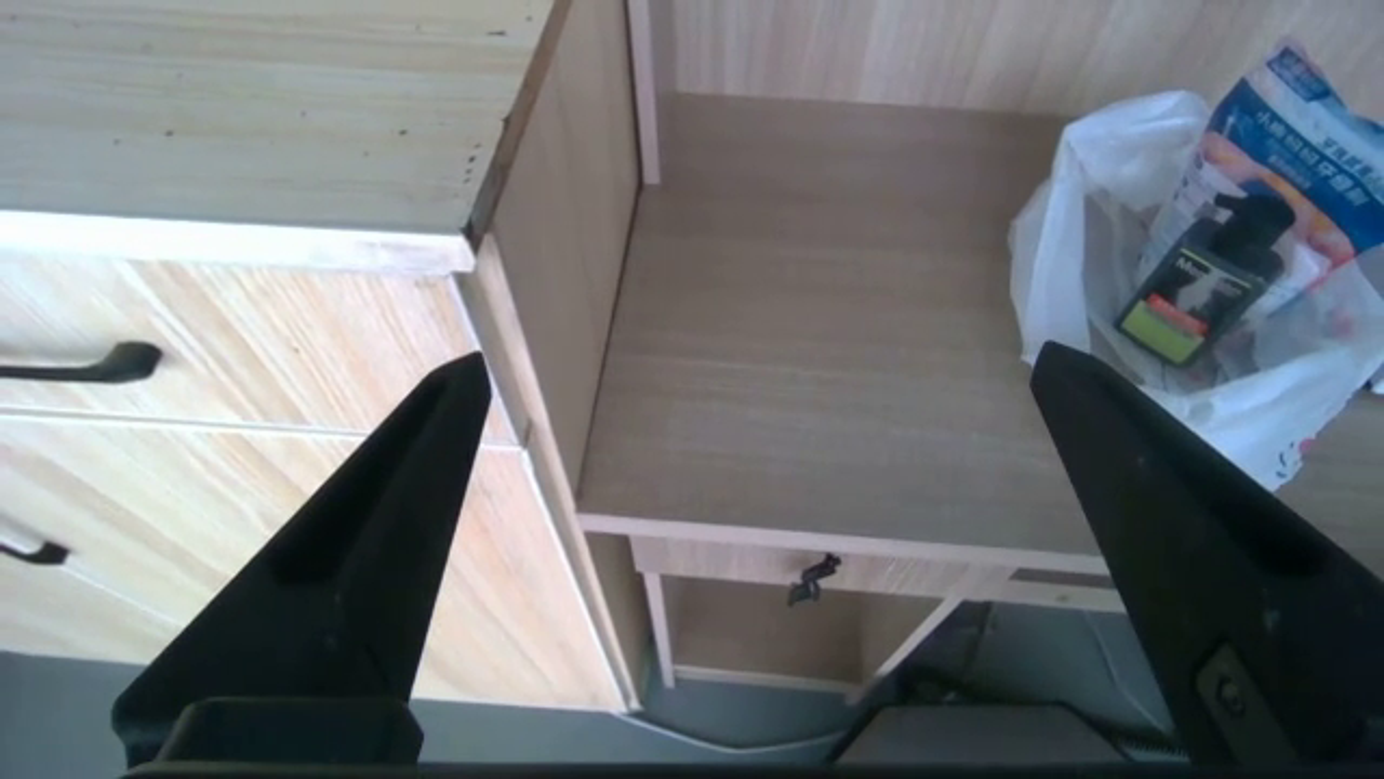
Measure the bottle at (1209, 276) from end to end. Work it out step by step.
Actual size ≈ 12.6 cm
Opposite edges: (1143, 347), (1281, 201)
Size in the image = √((1281 − 1143)² + (347 − 201)²) = 201 px
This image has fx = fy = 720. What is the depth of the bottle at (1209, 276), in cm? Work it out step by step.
Distance = focal length × actual size / size in the image = 720 × 12.6 / 201 = 45.1 cm
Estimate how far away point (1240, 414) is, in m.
0.39
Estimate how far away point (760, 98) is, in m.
0.71
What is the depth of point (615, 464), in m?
0.48
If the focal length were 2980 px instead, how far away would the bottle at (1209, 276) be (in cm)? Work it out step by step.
Distance = focal length × actual size / size in the image = 2980 × 12.6 / 201 = 186.8 cm
